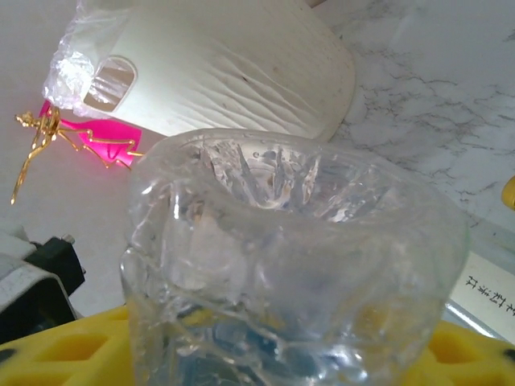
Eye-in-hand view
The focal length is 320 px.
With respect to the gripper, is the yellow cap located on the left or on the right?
Right.
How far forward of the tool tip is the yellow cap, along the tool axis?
130 mm.
